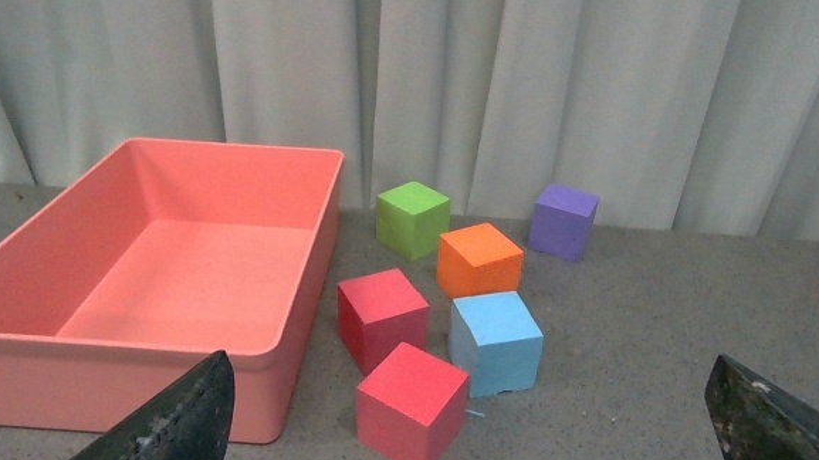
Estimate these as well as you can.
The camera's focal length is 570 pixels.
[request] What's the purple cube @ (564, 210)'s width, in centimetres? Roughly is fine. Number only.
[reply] 7
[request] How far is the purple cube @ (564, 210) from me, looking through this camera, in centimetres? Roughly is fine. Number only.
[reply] 63
